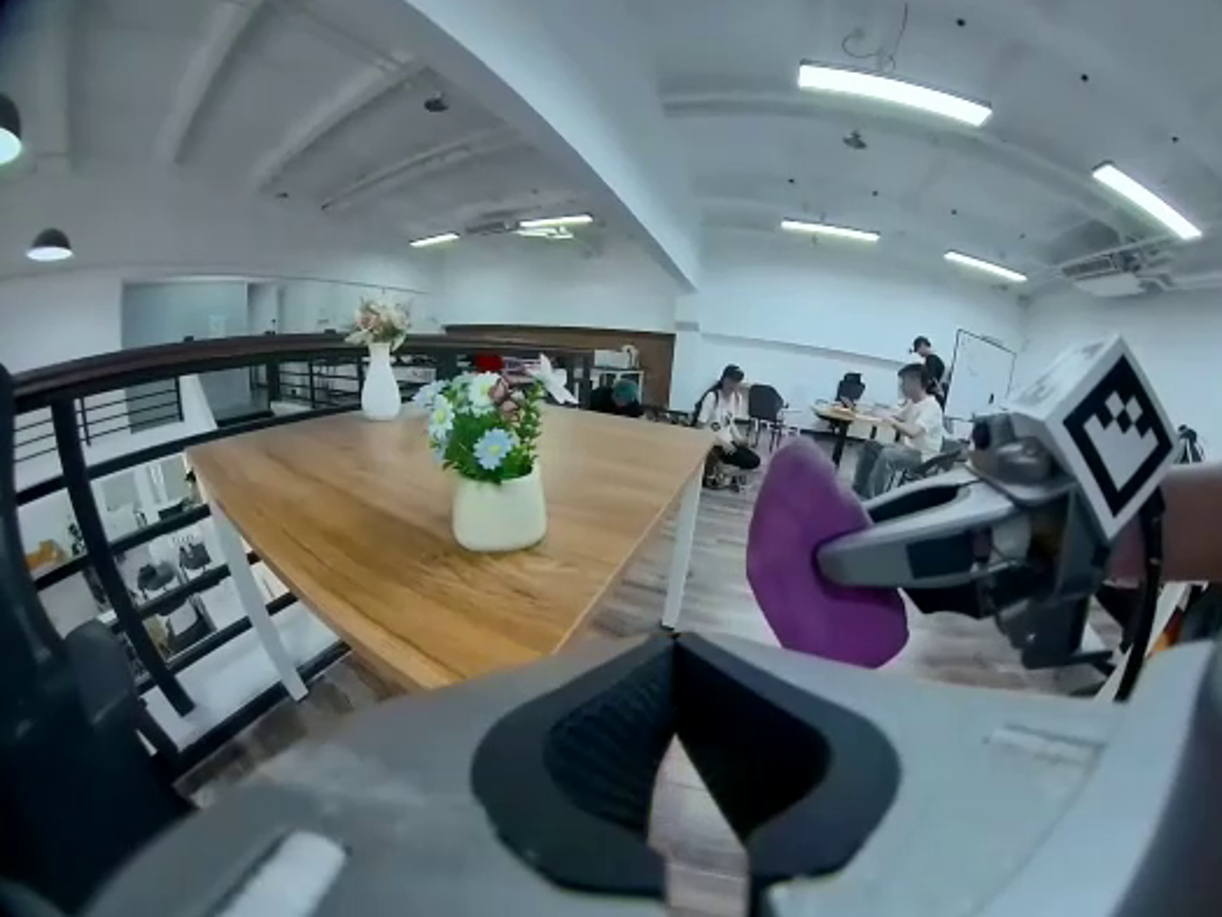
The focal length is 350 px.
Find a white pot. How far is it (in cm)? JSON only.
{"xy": [495, 519], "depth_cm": 32.1}
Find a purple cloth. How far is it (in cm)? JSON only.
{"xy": [857, 626], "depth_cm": 16.7}
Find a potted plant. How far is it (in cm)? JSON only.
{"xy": [381, 323], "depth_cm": 70.3}
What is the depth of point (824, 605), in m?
0.17
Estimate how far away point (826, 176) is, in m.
3.13
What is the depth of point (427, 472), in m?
0.52
